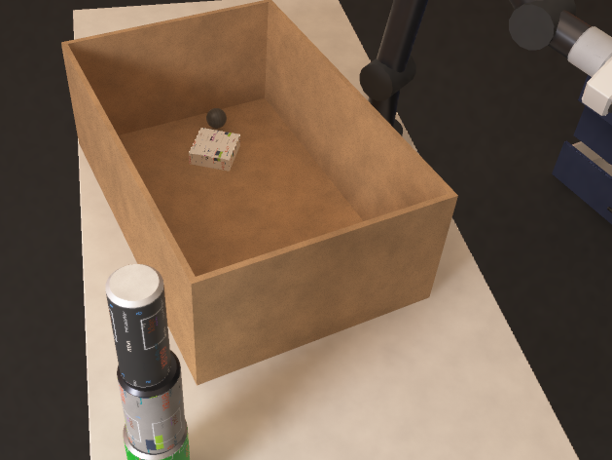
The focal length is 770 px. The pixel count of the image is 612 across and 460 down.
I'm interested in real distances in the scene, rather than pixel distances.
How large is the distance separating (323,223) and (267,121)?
1.001 feet

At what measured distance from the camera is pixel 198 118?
60.18 inches

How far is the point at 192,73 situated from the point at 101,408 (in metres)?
0.687

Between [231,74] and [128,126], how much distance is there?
8.85 inches

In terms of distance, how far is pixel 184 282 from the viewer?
3.174 ft

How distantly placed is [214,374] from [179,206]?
0.366m

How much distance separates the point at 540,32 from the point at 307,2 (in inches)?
33.29

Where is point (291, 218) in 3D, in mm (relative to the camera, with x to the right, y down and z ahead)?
(-26, -20, 1342)

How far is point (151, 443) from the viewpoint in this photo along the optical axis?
0.833m

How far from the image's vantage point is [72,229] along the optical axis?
2355mm

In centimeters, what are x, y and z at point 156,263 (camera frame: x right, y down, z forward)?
(-21.7, 4.9, 110.1)

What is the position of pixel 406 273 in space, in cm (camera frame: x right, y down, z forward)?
(15.0, 6.5, 115.7)

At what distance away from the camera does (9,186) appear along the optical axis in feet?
8.113

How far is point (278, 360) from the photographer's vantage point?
1.132 m

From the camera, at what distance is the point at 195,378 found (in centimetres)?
108.7

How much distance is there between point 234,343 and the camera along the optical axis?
1064mm

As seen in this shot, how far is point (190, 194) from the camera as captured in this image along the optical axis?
1369mm

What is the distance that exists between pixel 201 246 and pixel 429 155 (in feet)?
5.252
